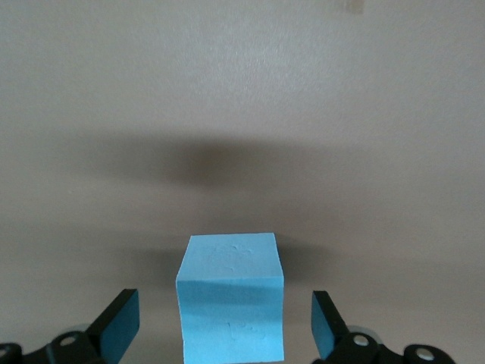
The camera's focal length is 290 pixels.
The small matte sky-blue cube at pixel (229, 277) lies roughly 11 mm from the fingertips.
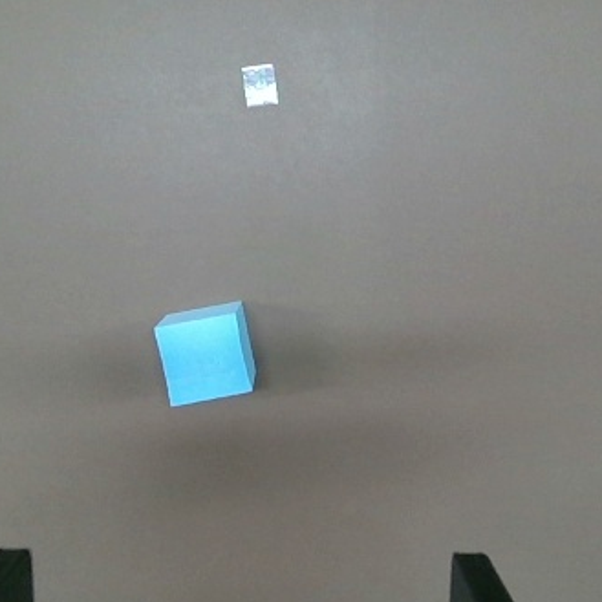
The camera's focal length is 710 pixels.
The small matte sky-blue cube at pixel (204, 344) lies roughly 352 mm from the fingertips.
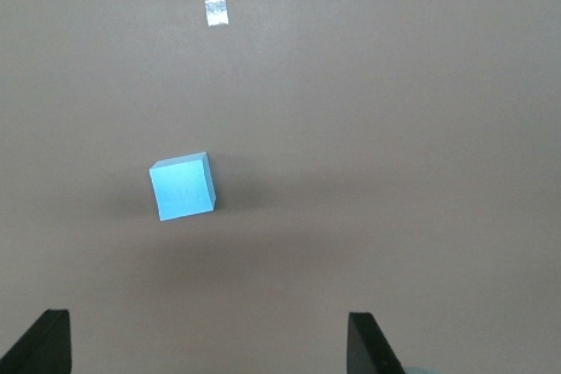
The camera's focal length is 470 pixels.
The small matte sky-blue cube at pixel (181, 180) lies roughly 364 mm from the fingertips.
